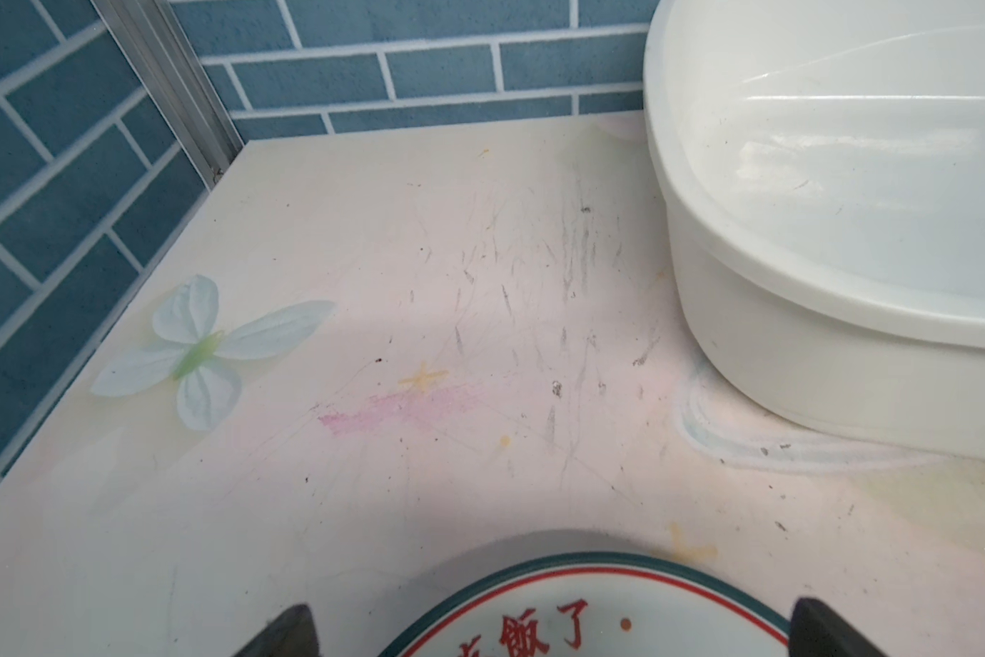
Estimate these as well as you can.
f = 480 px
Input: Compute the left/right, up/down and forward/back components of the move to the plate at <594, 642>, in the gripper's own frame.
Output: right: 15 mm, then down: 56 mm, then forward: 33 mm
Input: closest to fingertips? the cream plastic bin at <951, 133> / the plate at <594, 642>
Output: plate
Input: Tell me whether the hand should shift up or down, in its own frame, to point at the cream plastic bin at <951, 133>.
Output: up
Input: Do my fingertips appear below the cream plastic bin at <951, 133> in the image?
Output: yes
